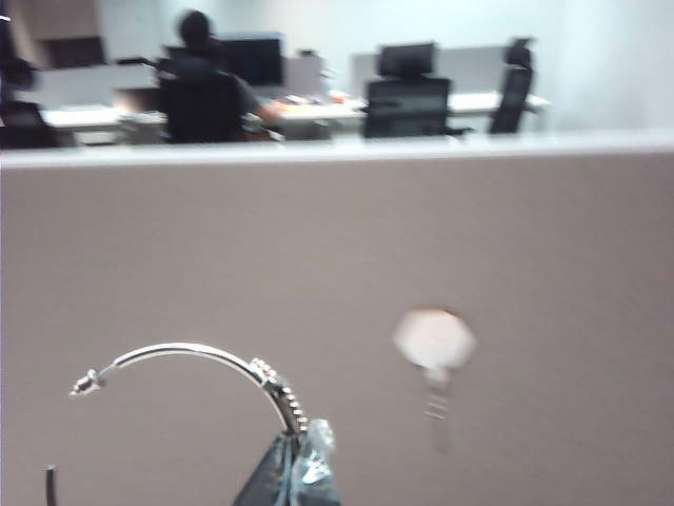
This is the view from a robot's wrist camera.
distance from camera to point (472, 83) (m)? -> Around 2.846 m
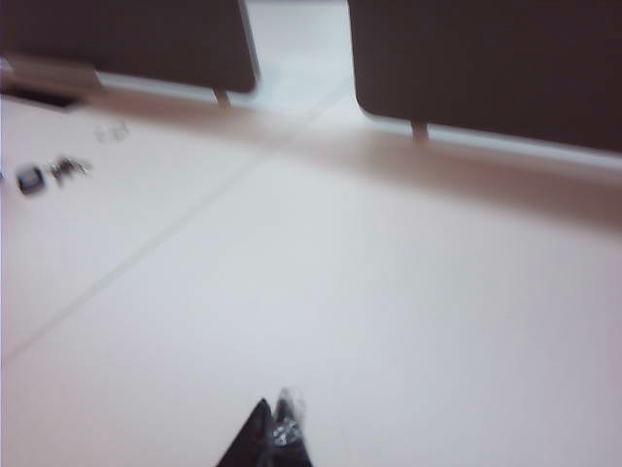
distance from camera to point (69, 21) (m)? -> Around 0.894 m
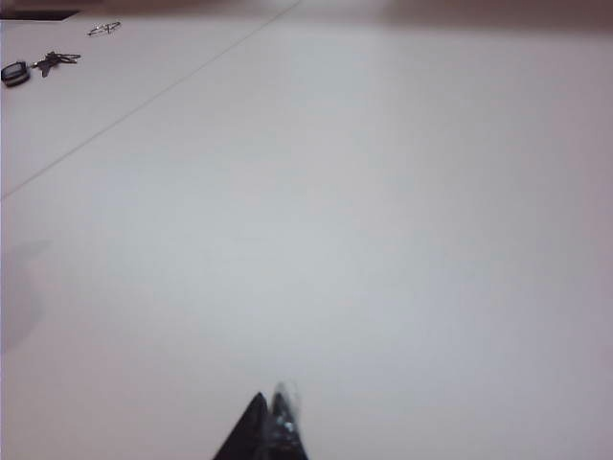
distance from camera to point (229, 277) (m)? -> Around 0.258 m
